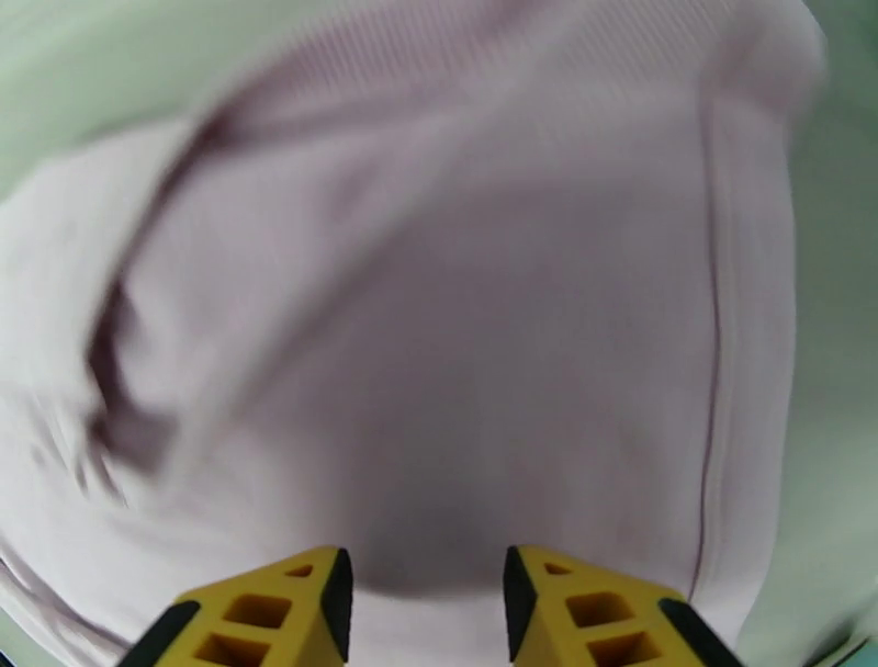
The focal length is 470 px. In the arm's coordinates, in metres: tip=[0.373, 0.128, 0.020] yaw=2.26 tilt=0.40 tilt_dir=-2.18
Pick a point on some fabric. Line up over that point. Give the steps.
Fabric: pixel (449, 302)
Going straight down, the gripper lands at: (450, 548)
Offset right in the image: about 0.000 m
Offset up in the image: about 0.056 m
Image right, in the arm's axes = (cos(yaw), sin(yaw)) = (cos(2.26), sin(2.26)) = (-0.636, 0.772)
Image up, in the arm's axes = (-sin(yaw), cos(yaw)) = (-0.772, -0.636)
Move = offset right * image right + offset up * image up = 0.000 * (-0.636, 0.772) + 0.056 * (-0.772, -0.636) = (-0.043, -0.036) m
Target = tip + move = (0.373, 0.128) + (-0.043, -0.036) = (0.330, 0.092) m
Distance to move = sqrt((-0.043)^2 + (-0.036)^2) = 0.056 m
Lined up already (within 0.02 m)? 0.056 >= 0.02, so no
